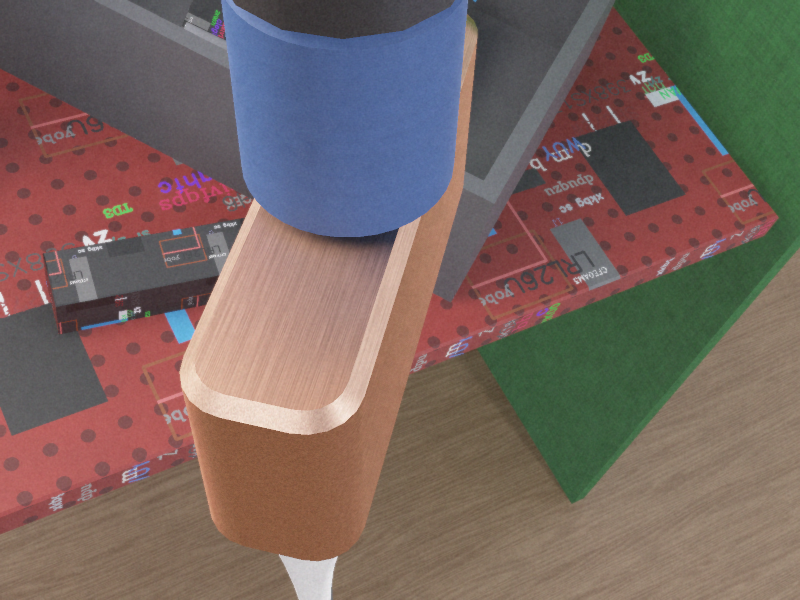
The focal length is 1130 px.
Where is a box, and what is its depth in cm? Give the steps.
Position in the image: (137, 275)
Edge pixels: (143, 235), (157, 314)
Size in the image = sqrt((157 - 143)**2 + (314 - 235)**2) = 80 px
Real size ~ 5.4 cm
Distance from the camera = focal length * real size / size in the image = 1130 * 5.4 / 80 = 76.3 cm
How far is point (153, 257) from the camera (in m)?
0.746
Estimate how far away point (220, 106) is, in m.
0.768
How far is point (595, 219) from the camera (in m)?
0.887
